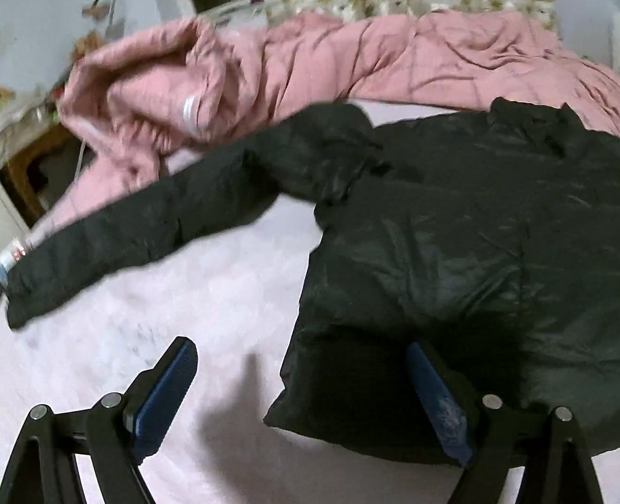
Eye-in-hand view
How far does the spot at pixel (333,500) lie from the point of view of this shot?
Options: 14.9cm | 5.8cm | 3.6cm | 9.3cm

9.3cm

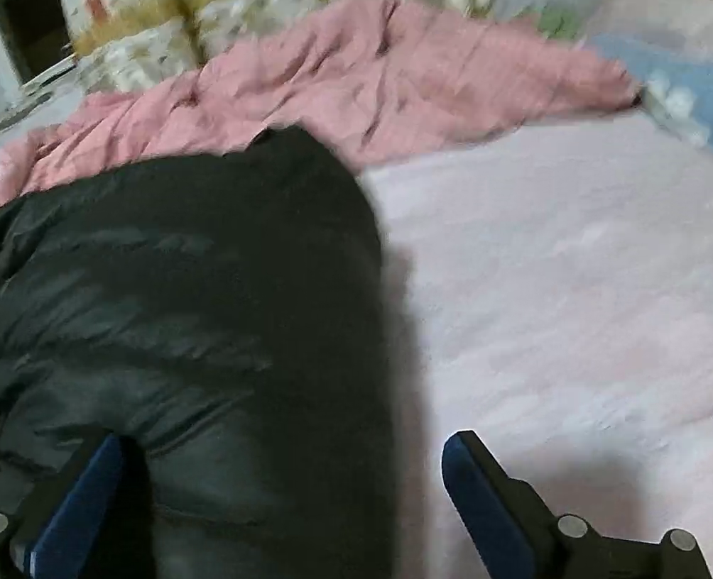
How far does the spot at pixel (123,519) lie from the point of view of this shot?
Options: 9.1cm | 4.6cm

9.1cm

